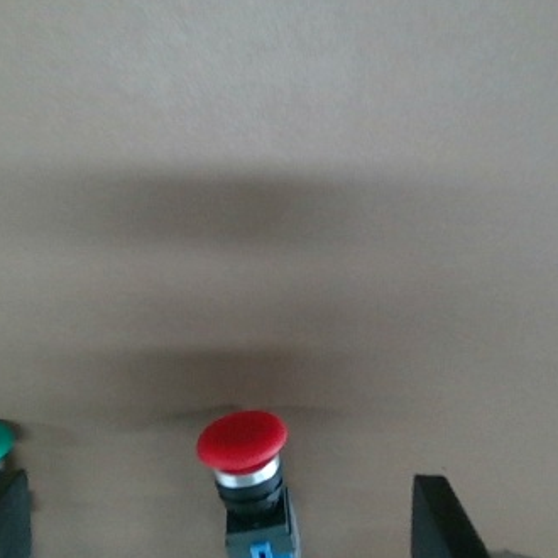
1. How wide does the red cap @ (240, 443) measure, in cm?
3.6
